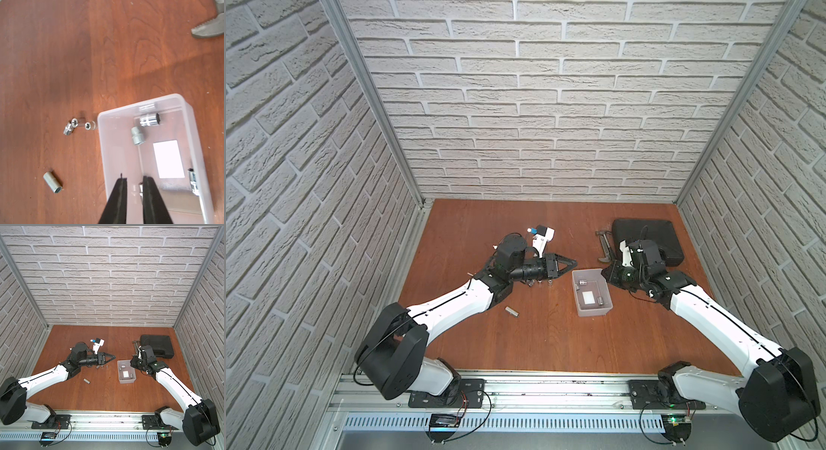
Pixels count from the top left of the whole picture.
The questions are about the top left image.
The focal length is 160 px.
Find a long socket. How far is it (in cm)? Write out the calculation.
Location: (52, 182)
Edge pixels: (46, 172), (59, 192)
Apparent size = √((59 - 46)² + (192 - 172)²) = 24 px
True size ≈ 5.1 cm
Depth = focal length × true size / apparent size = 160 × 5.1 / 24 = 34.0 cm
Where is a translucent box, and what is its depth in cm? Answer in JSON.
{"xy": [105, 154], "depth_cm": 19.5}
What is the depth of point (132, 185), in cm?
22.4
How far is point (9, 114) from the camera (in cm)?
49.2
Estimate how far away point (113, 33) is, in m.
0.286
